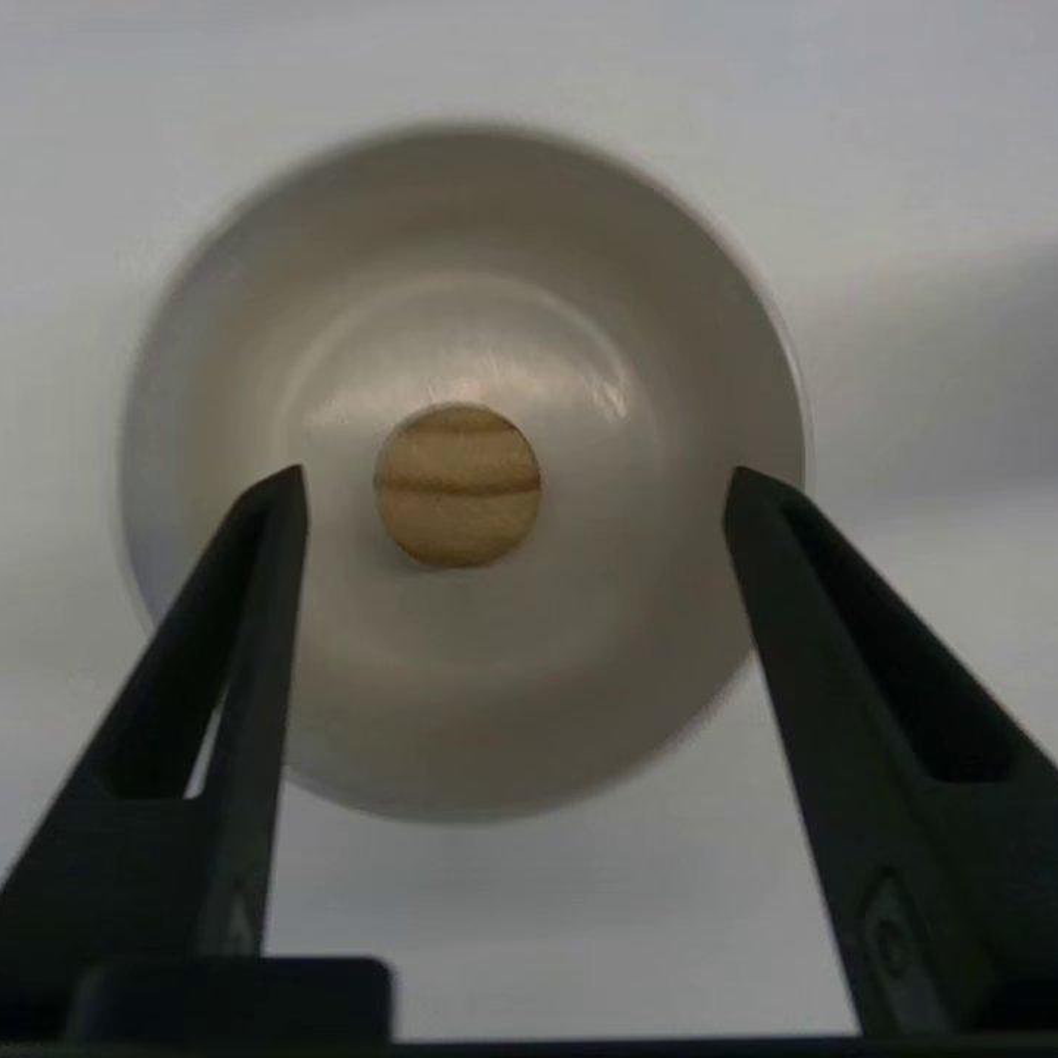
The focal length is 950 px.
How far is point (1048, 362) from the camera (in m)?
0.213
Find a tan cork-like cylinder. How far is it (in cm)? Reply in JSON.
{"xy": [459, 487], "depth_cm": 20.4}
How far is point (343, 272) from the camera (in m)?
0.198
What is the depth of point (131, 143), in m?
0.220
